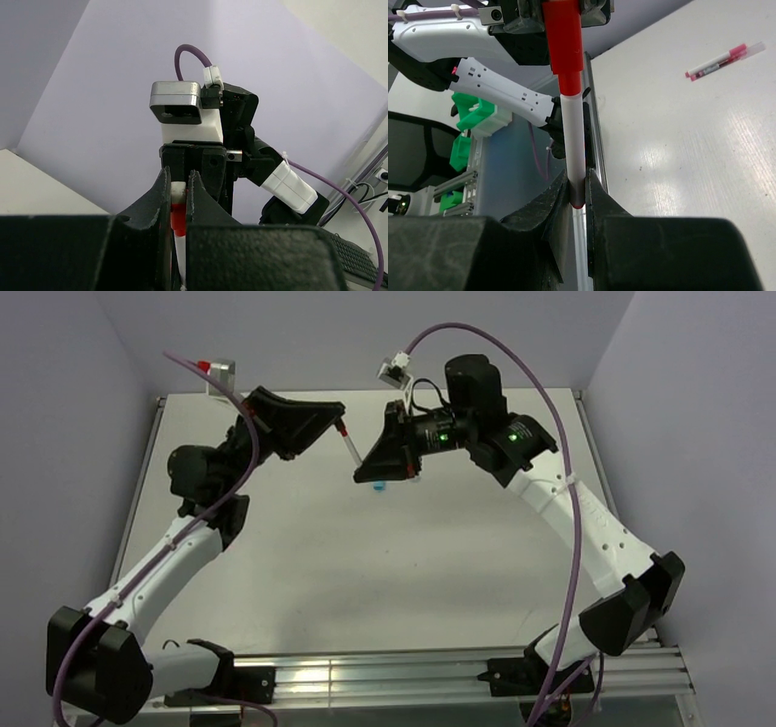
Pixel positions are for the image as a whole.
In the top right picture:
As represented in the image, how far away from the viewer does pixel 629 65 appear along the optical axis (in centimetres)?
64.6

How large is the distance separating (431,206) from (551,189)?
42.59 inches

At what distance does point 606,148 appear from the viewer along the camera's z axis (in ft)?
1.951

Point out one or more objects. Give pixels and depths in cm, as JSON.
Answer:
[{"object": "red cap", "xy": [564, 36], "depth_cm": 7.8}]

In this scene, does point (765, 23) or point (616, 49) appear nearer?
point (765, 23)

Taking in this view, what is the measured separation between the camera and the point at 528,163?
73.5 centimetres

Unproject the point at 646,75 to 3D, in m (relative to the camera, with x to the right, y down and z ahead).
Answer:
(0.152, -0.174, 0.601)

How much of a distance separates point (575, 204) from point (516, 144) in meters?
0.722

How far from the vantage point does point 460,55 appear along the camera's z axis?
0.323 meters

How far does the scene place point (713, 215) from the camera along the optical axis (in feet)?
1.355

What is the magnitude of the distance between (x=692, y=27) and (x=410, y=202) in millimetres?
1129

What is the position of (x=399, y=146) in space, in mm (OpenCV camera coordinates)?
(-978, 11, 1231)

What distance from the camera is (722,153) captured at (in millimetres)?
439

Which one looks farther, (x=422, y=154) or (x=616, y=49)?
(x=422, y=154)

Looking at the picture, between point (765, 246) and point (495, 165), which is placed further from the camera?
point (495, 165)

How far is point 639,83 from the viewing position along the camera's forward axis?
1.988 feet

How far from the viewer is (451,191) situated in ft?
3.027

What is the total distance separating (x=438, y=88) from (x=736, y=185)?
0.541 metres
